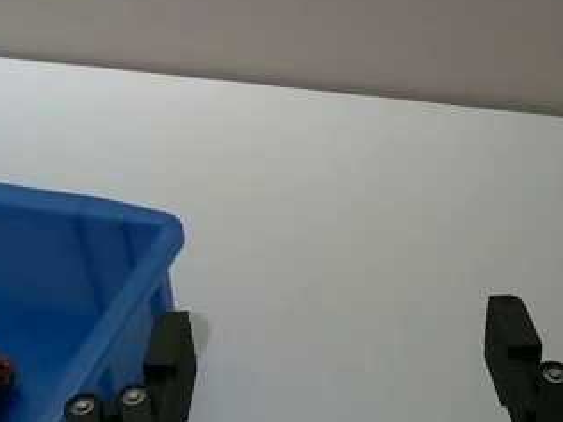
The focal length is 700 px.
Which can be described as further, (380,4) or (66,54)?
(66,54)

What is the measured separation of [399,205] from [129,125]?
0.707 ft

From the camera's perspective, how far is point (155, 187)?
0.466m

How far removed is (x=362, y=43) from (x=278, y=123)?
9.2 cm

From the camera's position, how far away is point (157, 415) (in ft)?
0.501

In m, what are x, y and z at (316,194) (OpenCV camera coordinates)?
(0.023, -0.011, 0.452)

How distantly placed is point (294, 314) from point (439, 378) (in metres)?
0.081

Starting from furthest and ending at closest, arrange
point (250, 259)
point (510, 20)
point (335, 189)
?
point (510, 20)
point (335, 189)
point (250, 259)

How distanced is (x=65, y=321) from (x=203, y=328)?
0.071m

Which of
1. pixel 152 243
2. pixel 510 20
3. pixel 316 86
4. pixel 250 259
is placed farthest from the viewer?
pixel 316 86

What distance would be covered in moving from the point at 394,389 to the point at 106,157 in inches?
10.45

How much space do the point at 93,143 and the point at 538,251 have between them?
311 millimetres

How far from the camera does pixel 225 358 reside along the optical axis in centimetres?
35.4

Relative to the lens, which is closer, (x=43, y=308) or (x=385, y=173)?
(x=43, y=308)

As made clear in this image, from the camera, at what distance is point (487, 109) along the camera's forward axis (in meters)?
0.537

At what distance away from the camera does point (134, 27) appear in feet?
1.901

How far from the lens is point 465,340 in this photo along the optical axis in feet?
1.160

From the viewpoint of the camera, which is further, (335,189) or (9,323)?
(335,189)

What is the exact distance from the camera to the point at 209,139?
507 mm

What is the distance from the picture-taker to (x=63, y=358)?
1.158 feet

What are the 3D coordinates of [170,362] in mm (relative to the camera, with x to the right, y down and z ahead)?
(-25, 33, 162)

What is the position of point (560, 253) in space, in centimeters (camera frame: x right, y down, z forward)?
(16.1, 2.4, 39.9)

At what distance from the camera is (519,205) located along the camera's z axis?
43.4 cm
